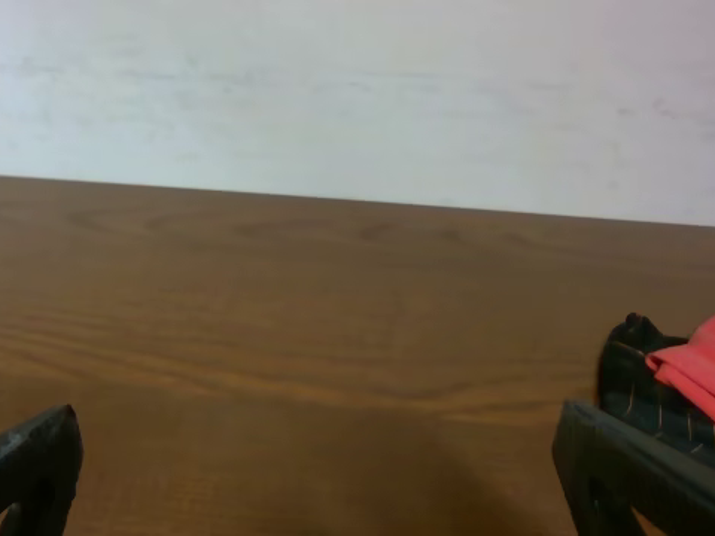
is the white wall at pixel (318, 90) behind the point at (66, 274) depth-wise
Yes
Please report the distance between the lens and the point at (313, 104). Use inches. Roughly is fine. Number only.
21
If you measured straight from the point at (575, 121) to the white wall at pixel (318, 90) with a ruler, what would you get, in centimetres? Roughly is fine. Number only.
28
